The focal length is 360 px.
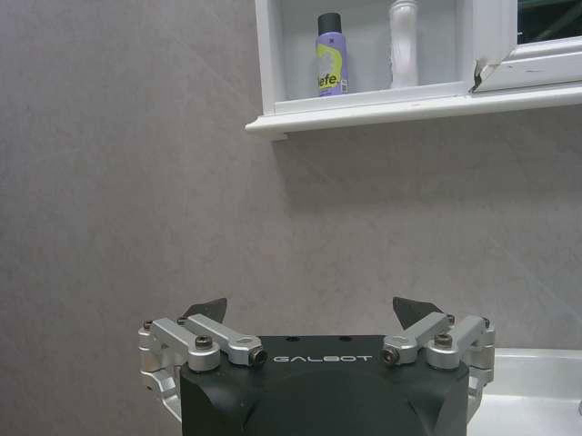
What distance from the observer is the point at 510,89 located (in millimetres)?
427

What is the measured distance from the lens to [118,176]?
67.1cm

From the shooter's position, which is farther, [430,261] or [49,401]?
[49,401]

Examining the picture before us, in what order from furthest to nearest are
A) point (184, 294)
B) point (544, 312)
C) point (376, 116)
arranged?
1. point (184, 294)
2. point (544, 312)
3. point (376, 116)

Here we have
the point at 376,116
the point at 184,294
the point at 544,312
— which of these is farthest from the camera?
the point at 184,294

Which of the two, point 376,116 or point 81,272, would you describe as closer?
point 376,116

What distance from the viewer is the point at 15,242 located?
2.432 ft

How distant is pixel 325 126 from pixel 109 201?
45.1cm

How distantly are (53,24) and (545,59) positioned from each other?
797mm

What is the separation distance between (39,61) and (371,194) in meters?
0.67

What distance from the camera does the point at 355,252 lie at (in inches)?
23.58

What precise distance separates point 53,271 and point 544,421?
89.4 cm

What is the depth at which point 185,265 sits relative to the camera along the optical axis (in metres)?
0.67

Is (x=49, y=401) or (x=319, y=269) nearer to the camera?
(x=319, y=269)

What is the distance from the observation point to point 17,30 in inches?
26.70

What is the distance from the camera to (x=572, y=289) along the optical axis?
0.54 meters

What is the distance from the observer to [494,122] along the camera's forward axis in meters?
0.53

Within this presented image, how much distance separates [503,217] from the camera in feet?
1.78

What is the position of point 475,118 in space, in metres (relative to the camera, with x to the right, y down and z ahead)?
(0.278, -0.155, 0.533)

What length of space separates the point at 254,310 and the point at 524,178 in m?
0.49

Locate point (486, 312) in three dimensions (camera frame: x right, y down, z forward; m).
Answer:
(0.314, 0.145, 0.568)

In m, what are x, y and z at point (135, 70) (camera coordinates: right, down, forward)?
(-0.276, -0.271, 0.636)

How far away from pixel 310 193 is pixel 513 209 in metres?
0.31
